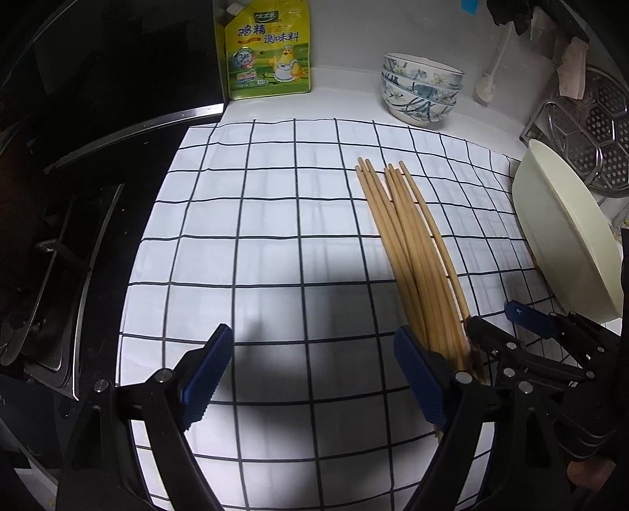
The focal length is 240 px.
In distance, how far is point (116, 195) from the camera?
19.4cm

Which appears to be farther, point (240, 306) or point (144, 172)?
point (144, 172)

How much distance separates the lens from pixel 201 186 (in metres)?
0.191

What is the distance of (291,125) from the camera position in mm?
234

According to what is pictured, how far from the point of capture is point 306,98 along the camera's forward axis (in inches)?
11.75

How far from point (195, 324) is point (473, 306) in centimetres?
21.0

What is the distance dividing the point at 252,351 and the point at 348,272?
86mm

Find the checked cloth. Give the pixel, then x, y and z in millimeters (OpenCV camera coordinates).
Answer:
[256,236], at (-43, -21, 176)

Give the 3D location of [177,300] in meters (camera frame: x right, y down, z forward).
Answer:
(-0.093, 0.025, 0.144)

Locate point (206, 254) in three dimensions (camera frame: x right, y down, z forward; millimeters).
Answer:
(-78, -7, 163)

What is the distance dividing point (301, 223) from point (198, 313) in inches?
4.00

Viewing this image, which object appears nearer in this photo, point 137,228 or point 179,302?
point 179,302

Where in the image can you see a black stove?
(59,236)

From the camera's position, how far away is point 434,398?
0.219 ft

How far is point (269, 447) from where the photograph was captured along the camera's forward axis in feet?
0.366

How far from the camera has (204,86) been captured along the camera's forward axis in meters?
0.237

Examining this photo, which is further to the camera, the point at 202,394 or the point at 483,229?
the point at 483,229

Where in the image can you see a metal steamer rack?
[594,134]

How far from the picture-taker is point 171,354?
0.127m

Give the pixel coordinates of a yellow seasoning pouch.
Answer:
(269, 51)

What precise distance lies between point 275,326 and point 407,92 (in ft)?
1.001
